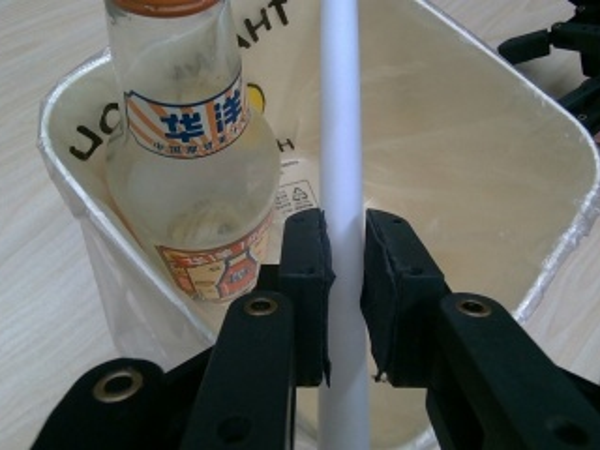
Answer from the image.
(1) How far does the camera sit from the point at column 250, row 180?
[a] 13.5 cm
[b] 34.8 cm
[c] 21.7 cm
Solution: a
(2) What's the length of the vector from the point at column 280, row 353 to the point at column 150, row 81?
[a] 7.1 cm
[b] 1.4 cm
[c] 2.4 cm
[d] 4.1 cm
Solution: a
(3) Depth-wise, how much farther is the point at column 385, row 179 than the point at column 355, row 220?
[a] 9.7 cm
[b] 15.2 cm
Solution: b
